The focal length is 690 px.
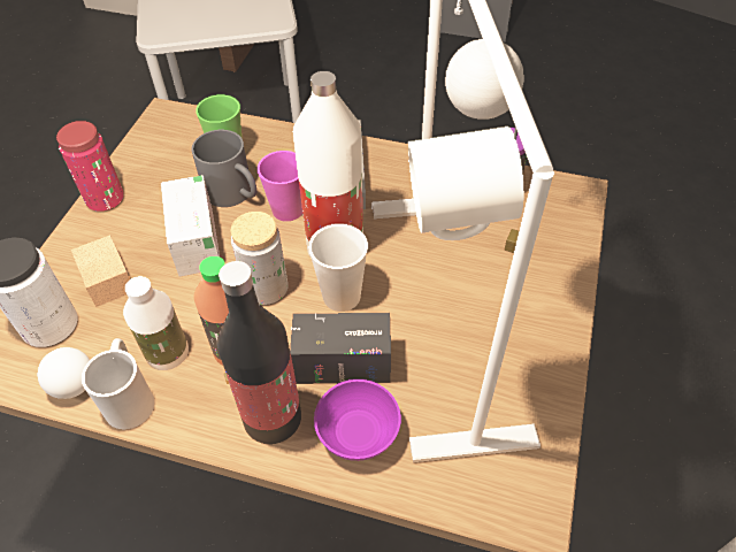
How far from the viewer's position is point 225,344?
72.8cm

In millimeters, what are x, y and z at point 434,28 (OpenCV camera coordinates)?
(82, -309, 863)

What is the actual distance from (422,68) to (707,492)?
1696 mm

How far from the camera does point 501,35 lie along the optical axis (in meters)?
2.627

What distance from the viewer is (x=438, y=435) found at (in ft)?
2.854

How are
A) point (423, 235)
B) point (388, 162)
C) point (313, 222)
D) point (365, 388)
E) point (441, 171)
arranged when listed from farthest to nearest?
point (388, 162), point (423, 235), point (313, 222), point (365, 388), point (441, 171)

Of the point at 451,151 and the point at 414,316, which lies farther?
the point at 414,316

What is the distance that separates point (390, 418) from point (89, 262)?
0.492 meters

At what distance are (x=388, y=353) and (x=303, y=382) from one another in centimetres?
13.3

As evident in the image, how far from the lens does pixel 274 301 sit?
1006mm

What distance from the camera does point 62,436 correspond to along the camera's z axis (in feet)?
5.461

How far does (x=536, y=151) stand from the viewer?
51.1cm

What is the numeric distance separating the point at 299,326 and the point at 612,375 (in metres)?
1.124

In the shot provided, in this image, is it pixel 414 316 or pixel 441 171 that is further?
pixel 414 316

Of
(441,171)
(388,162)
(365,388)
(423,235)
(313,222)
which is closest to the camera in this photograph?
(441,171)

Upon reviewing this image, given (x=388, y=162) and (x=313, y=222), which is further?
(x=388, y=162)

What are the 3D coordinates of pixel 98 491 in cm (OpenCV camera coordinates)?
(-61.5, 49.1, 157.9)

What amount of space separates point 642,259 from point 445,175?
1.593m

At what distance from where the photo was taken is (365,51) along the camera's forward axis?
262.6 centimetres

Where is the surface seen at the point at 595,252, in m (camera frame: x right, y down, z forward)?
(0.350, -0.036, 1.067)

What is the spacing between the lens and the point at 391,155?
1.207m

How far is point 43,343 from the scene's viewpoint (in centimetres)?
95.8

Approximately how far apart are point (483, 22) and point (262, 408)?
478 millimetres
